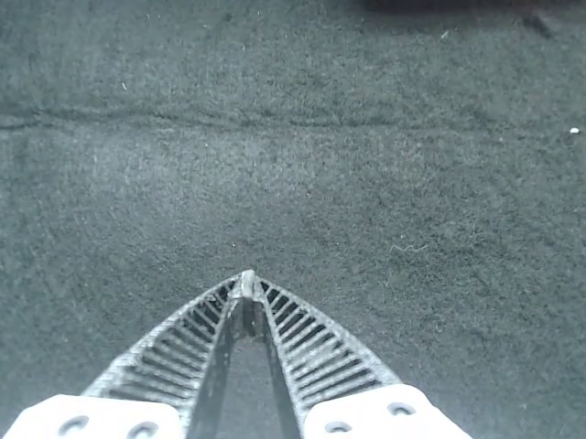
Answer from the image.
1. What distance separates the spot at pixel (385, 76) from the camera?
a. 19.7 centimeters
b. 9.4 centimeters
a
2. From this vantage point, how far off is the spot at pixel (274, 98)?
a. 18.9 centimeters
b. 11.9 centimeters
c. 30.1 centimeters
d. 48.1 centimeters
a
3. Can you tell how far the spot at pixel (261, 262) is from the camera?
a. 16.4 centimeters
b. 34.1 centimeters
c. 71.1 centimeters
a
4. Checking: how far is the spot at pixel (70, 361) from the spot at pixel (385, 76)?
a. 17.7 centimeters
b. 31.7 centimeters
a
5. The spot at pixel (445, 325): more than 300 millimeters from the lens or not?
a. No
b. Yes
a
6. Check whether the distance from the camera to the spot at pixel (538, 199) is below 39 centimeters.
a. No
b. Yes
b
